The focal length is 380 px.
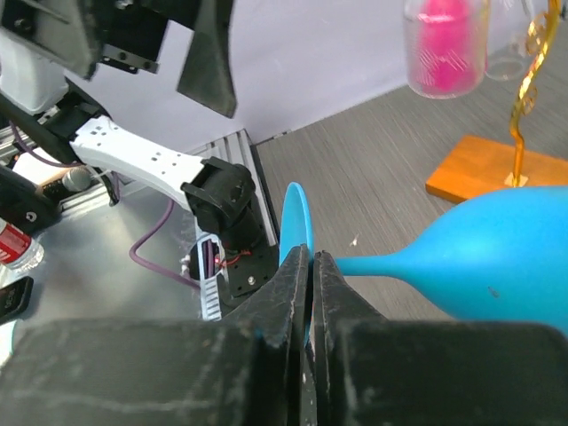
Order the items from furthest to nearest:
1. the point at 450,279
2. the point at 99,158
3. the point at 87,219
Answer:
the point at 87,219 > the point at 99,158 > the point at 450,279

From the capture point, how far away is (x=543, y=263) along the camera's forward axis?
152 mm

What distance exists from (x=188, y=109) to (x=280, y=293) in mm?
755

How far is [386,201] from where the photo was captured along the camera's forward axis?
0.573 metres

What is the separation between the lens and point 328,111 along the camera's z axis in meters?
0.842

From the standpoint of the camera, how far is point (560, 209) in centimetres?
16.4

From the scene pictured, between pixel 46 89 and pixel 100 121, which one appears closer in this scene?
pixel 46 89

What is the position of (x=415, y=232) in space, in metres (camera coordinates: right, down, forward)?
(0.184, 0.027, 0.520)

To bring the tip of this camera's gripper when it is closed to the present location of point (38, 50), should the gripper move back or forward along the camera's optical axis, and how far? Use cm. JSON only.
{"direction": "forward", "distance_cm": 8.8}

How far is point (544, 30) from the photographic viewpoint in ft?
1.171

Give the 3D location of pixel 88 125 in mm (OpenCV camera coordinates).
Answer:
(-274, -123, 564)

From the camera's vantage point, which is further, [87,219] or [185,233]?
[87,219]

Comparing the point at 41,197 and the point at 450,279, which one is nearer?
the point at 450,279

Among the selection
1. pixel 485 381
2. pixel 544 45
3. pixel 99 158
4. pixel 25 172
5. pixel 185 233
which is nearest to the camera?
pixel 485 381

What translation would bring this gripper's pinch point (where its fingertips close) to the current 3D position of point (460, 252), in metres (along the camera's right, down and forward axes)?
(0.067, 0.000, 0.014)

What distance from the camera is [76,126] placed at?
56.2 cm

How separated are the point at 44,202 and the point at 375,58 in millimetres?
744

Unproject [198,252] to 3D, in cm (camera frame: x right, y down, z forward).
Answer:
(-13.8, 6.4, 63.8)

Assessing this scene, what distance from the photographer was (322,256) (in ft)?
0.436

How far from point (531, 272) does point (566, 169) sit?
0.428m

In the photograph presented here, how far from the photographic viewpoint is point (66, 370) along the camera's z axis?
0.110ft

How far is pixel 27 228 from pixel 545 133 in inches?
37.96

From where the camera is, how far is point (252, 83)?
0.771m

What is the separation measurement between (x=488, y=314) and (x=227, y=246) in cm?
44.5

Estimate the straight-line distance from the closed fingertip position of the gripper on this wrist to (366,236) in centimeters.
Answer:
41.1

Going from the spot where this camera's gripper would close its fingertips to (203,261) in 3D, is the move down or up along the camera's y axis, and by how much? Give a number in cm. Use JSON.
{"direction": "down", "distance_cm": 5.9}

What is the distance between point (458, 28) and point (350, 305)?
0.286 m
